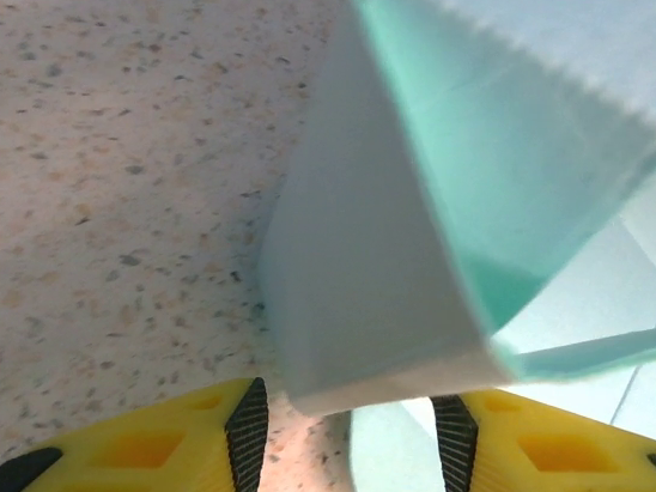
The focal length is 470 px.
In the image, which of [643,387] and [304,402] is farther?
[643,387]

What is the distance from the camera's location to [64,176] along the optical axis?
12.8 centimetres

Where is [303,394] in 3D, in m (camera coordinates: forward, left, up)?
(0.120, 0.006, -0.038)

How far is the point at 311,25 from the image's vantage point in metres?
0.17

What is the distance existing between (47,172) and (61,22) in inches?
1.83

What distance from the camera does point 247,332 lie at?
138mm

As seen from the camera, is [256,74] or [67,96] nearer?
[67,96]

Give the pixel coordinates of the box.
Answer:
[358, 269]

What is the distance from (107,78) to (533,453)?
0.14 metres

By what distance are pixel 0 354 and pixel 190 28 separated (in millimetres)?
109

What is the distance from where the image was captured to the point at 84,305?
0.406ft

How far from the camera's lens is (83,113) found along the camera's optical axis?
0.13 metres

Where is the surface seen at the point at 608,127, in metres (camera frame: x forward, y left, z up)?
(0.045, -0.028, 0.012)

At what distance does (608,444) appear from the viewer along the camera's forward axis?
0.211ft

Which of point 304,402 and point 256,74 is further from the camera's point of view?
point 256,74

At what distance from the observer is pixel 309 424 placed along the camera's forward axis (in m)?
0.14

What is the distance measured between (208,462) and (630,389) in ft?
0.64

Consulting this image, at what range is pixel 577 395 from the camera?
180 millimetres
